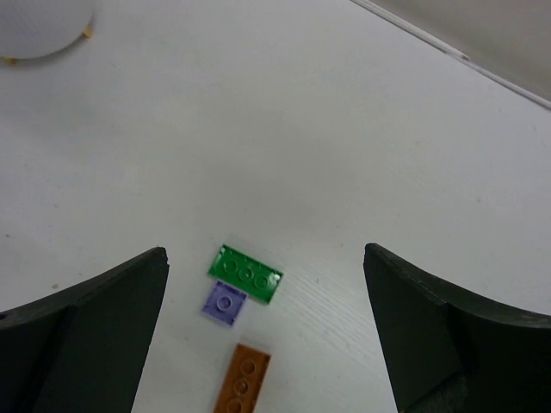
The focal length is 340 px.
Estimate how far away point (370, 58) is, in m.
0.429
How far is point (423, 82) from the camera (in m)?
0.423
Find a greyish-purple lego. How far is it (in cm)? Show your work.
Position in the image: (225, 303)
Edges: (209, 295), (240, 310)
Size in the image = sqrt((240 - 209)^2 + (310 - 295)^2) = 34 px
Physical size: about 3.1 cm
Distance = focal length * physical size / size in the image = 340 * 3.1 / 34 = 31.0 cm
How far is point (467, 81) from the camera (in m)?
0.430
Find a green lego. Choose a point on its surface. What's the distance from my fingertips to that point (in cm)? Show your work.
Where the fingertips would meet: at (265, 253), depth: about 14.9 cm
Green lego: at (236, 268), depth: about 31.7 cm
Ahead = object depth - fingertip depth = 31.7 - 14.9 = 16.8 cm
Right of the fingertips: about -3.3 cm
Down from the fingertips: about 3.6 cm
Straight-line distance = sqrt(ahead^2 + right^2 + down^2) = sqrt(16.8^2 + (-3.3)^2 + 3.6^2) = 17.5 cm
